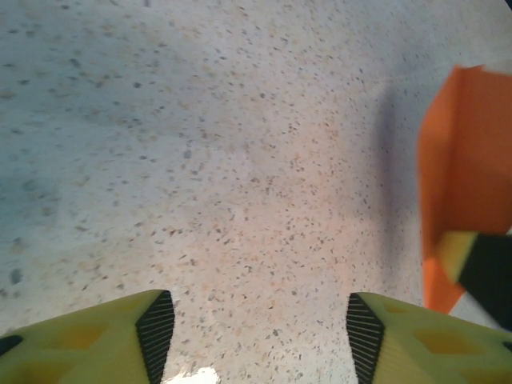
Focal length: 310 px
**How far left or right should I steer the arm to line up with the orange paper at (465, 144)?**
14.9 centimeters to the right

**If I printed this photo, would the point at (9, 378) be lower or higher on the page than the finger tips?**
lower

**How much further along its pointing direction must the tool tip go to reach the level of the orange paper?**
15.3 centimeters

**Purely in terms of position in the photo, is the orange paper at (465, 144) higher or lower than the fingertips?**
higher

